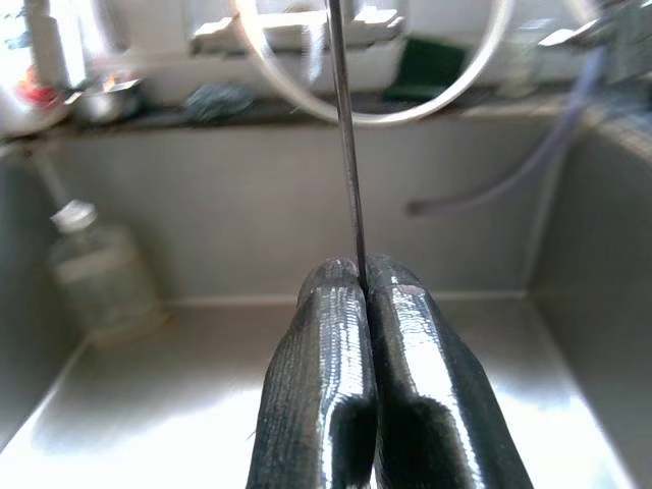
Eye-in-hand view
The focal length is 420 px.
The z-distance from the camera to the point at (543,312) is 43.1 centimeters.
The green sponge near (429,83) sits 39.3 centimeters from the camera.
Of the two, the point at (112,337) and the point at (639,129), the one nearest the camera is the point at (639,129).
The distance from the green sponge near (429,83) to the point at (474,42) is 5.4 centimeters.
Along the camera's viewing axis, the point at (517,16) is 37.1 centimeters out.
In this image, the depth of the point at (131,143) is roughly 40.6 centimeters.
